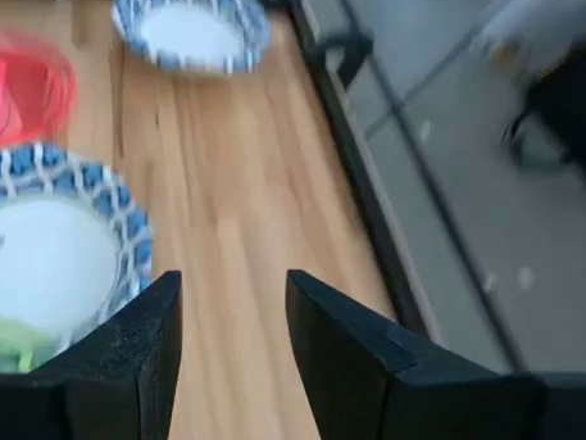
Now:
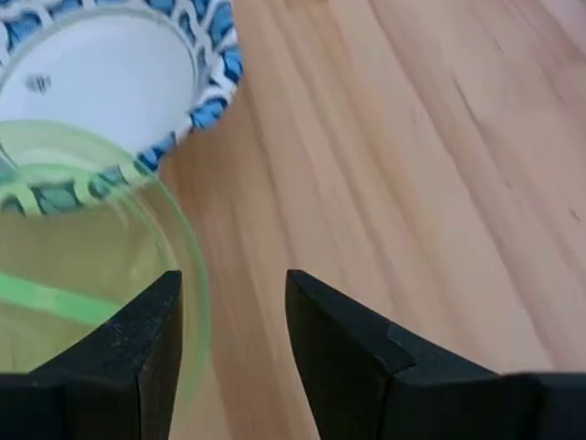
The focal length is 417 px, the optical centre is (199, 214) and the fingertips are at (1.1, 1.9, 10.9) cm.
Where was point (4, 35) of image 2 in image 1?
out of view
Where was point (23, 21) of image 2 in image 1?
out of view
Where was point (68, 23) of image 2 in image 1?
[27, 200]
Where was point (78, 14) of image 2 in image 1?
[38, 196]
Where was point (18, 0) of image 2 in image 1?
out of view
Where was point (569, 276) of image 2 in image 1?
out of view
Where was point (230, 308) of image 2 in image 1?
out of view
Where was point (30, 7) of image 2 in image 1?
[2, 185]
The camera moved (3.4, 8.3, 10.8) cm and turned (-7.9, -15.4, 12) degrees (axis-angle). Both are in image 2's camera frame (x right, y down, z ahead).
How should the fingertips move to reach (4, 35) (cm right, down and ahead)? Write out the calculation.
Match in image 1: out of view, so can't triangulate
Estimated depth ~ 26.3 cm
Right of the camera ~ -12.4 cm
Down from the camera ~ -11.4 cm
Offset = (right, down, depth) - fingertips = (-12.4, -11.4, 26.3) - (1.1, 1.9, 10.9) = (-13.5, -13.3, 15.4) cm
Between the fingers? no
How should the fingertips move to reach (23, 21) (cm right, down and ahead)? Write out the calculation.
Match in image 1: out of view, so can't triangulate
Estimated depth ~ 26.7 cm
Right of the camera = (x - centre x) * depth / focal length = (23 - 199) * 26.7 / 417 = -11.3 cm
Down from the camera = (y - centre y) * depth / focal length = (21 - 214) * 26.7 / 417 = -12.4 cm
Offset = (right, down, depth) - fingertips = (-11.3, -12.4, 26.7) - (1.1, 1.9, 10.9) = (-12.4, -14.3, 15.8) cm
Between the fingers? no
